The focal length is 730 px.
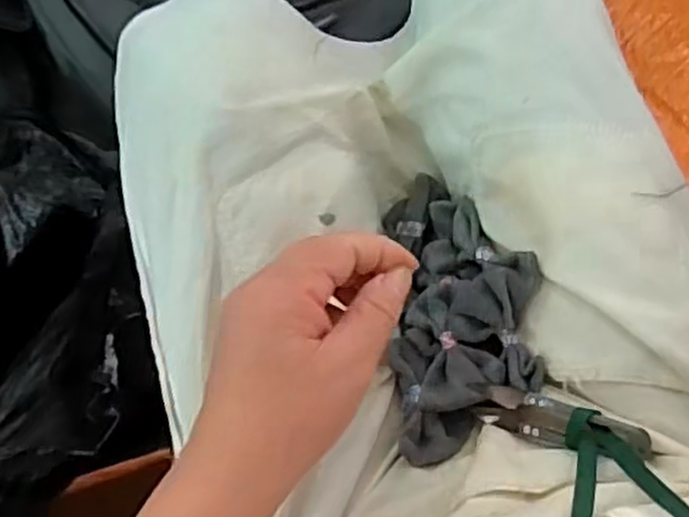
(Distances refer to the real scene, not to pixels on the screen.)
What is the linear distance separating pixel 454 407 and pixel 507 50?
0.20m

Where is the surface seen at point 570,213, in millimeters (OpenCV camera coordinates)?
(125, -25, 383)

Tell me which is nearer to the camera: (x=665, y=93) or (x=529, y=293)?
(x=529, y=293)

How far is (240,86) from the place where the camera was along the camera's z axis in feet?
1.40

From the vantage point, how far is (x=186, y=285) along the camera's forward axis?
426 mm

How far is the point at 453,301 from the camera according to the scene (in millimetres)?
423

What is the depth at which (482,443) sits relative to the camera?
38.5 centimetres

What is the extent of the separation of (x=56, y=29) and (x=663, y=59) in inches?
21.94

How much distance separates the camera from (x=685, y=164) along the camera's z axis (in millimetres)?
646

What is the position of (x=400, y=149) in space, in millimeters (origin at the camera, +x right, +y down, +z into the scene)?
(40, -74, 490)

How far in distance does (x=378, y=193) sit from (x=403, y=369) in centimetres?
12.3

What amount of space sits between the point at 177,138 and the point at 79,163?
0.22m

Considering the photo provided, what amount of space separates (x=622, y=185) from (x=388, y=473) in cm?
20.3

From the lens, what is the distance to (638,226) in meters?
0.38

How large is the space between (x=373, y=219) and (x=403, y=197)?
4.1cm

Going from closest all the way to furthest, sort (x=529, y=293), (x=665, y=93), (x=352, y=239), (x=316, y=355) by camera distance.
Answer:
1. (x=316, y=355)
2. (x=352, y=239)
3. (x=529, y=293)
4. (x=665, y=93)

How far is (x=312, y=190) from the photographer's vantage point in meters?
0.43

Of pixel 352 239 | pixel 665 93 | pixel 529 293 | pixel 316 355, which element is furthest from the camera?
pixel 665 93

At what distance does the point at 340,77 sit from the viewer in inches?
19.25

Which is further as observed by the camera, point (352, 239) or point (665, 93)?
point (665, 93)

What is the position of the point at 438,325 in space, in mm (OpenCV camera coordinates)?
(57, 39, 428)

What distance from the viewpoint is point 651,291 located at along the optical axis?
37.4cm
